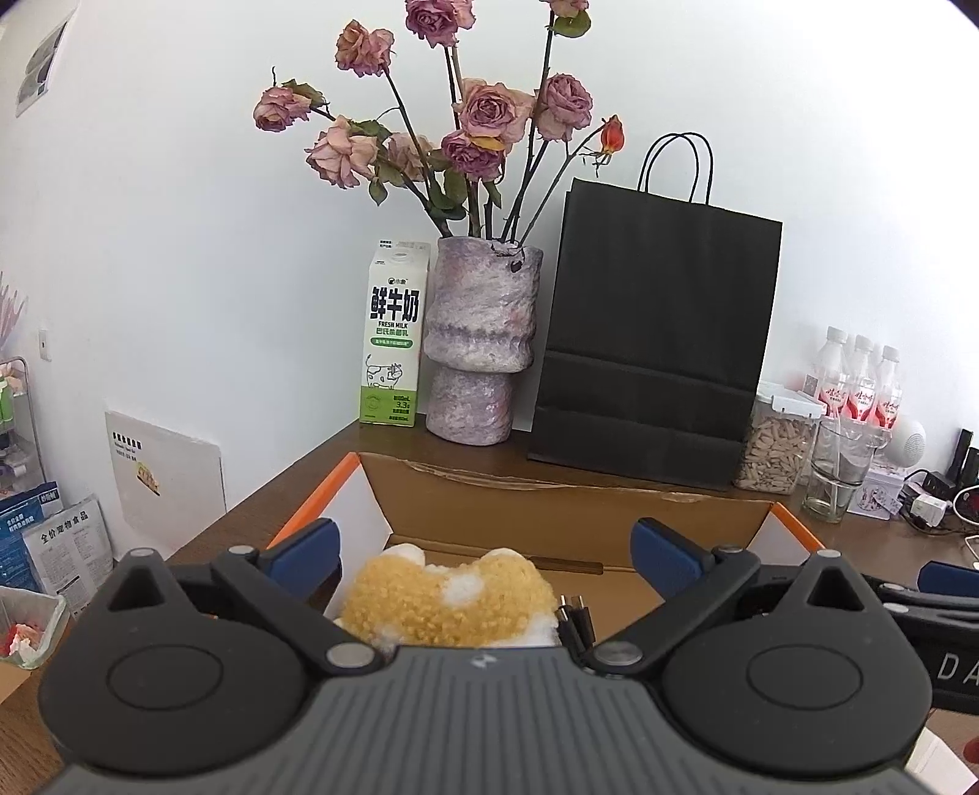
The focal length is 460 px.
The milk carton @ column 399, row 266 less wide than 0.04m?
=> No.
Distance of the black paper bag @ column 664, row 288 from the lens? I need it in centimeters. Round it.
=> 47cm.
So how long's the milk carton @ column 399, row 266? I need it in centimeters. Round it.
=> 23cm.
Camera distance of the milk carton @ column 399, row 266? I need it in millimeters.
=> 528mm.
